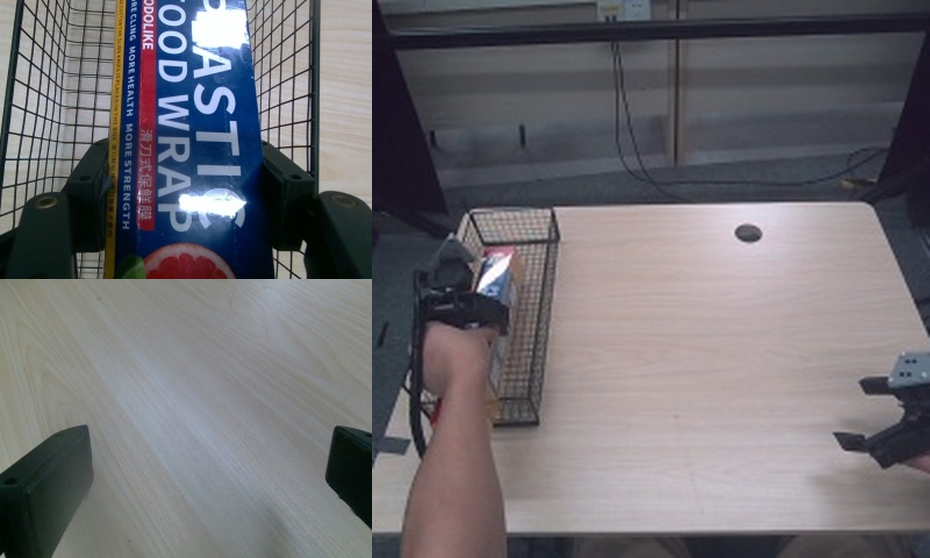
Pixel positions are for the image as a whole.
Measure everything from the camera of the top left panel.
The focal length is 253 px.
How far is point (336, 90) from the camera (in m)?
0.211
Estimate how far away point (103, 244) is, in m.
0.076
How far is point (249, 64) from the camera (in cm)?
9.0
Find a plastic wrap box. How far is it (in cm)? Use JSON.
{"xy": [193, 134], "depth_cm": 8.2}
